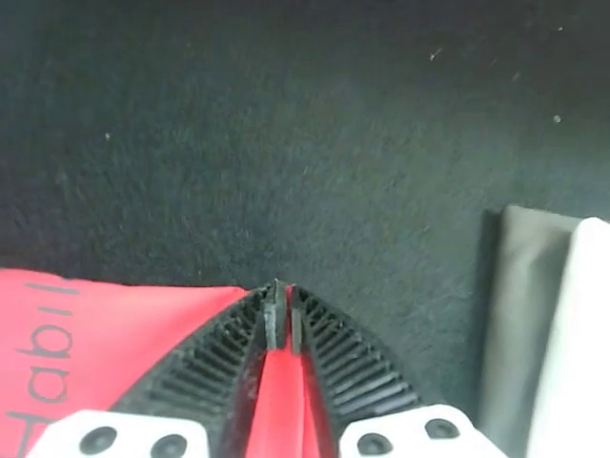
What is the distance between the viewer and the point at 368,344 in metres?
0.10

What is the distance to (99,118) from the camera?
164mm

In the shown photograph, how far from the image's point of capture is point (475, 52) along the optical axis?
17.2cm

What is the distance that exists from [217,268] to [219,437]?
3.60 inches

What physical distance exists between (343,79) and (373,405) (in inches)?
4.91

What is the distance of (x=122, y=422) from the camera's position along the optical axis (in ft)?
0.24

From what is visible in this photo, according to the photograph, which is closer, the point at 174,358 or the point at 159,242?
the point at 174,358

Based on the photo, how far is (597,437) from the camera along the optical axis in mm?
139

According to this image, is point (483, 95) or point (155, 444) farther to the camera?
point (483, 95)

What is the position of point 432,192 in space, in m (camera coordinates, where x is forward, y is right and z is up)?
(0.169, 0.052, 0.012)

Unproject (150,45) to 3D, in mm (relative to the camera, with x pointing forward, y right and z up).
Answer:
(166, -57, 68)

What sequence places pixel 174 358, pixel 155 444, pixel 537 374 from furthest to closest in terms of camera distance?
pixel 537 374
pixel 174 358
pixel 155 444

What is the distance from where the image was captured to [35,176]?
0.531 feet

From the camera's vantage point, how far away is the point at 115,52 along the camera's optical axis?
0.17m

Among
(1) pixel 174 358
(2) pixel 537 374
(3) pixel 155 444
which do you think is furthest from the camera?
(2) pixel 537 374

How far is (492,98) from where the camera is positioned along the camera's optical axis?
172 millimetres

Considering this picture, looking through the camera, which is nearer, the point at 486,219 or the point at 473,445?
the point at 473,445

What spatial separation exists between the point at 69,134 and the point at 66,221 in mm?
33

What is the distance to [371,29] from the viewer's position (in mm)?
171

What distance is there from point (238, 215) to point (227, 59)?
60 mm

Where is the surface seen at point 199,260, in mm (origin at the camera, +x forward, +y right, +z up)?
(163, -38, -14)

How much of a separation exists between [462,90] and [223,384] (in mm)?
143

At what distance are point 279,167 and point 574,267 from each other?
109 millimetres
